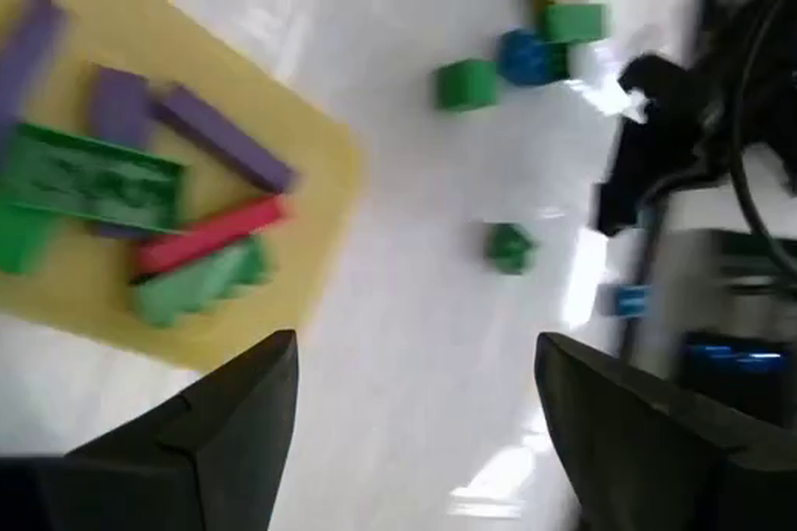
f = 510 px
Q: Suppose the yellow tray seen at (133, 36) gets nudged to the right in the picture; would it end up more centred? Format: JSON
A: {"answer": "yes"}
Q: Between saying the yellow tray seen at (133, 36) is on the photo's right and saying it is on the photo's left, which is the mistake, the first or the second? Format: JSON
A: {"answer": "the first"}
